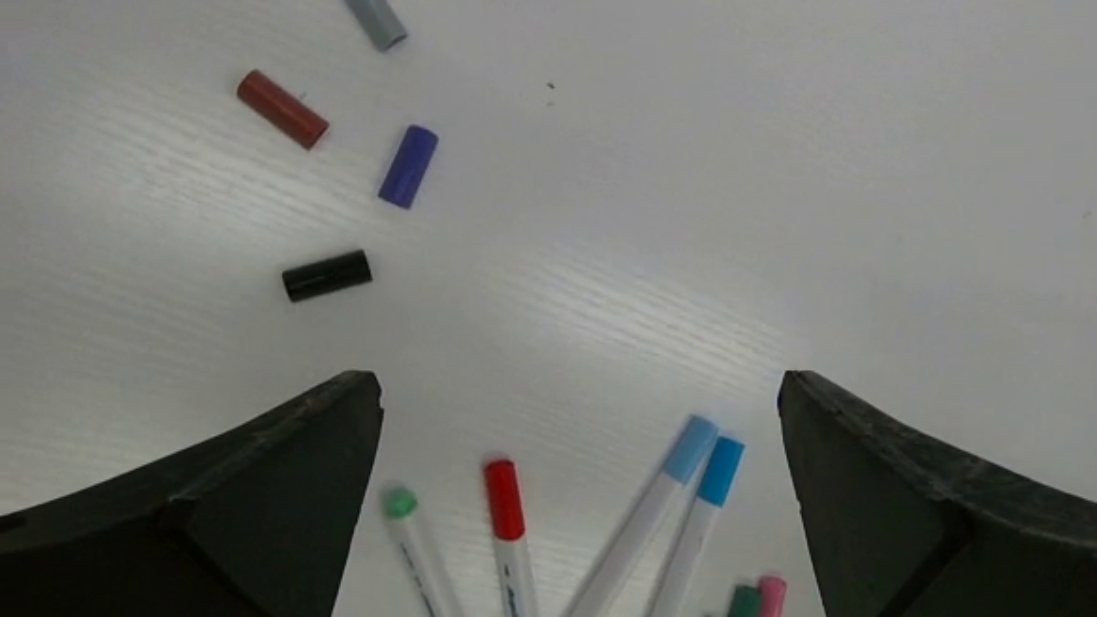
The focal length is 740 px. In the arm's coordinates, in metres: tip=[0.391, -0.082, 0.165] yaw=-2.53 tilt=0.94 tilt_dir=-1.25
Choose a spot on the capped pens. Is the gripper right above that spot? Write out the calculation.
Capped pens: at (636, 538)
Spot straight below the gripper: (454, 343)
Offset right in the image ≈ 0.078 m
Offset up in the image ≈ -0.087 m
Image right, in the arm's axes = (cos(yaw), sin(yaw)) = (cos(-2.53), sin(-2.53)) = (-0.819, -0.574)
Image up, in the arm's axes = (-sin(yaw), cos(yaw)) = (0.574, -0.819)
Move = offset right × image right + offset up × image up = 0.078 × (-0.819, -0.574) + (-0.087) × (0.574, -0.819) = (-0.114, 0.026) m
New position = tip + move = (0.391, -0.082) + (-0.114, 0.026) = (0.277, -0.056) m
Length of the move = √((-0.114)² + 0.026²) = 0.117 m
Lined up (within 0.02 m)? 0.117 ≥ 0.02, so no
